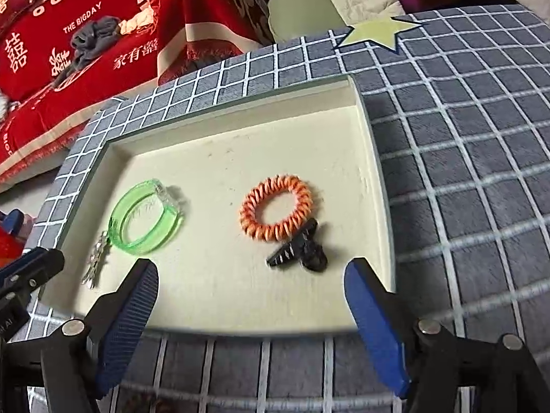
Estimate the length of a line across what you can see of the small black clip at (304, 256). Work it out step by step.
True span ≈ 2.9 cm
Opposite edges: (289, 240), (320, 272)
Apparent span = √((320 − 289)² + (272 − 240)²) = 45 px
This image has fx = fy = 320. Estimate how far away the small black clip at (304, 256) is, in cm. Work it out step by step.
Depth = focal length × true span ÷ apparent span = 320 × 2.9 ÷ 45 = 20.6 cm
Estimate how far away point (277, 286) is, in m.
0.200
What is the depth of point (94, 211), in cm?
32.0
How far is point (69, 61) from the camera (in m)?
1.479
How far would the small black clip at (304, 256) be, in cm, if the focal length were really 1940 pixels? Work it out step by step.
Depth = focal length × true span ÷ apparent span = 1940 × 2.9 ÷ 45 = 125.0 cm
